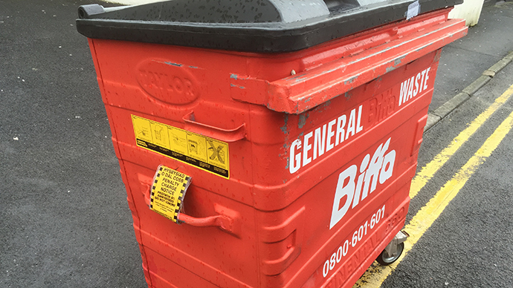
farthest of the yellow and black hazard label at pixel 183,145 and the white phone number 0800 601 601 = white phone number 0800 601 601
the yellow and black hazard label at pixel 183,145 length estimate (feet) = 1
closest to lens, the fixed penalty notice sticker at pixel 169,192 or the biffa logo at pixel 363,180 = fixed penalty notice sticker
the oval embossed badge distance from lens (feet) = 4
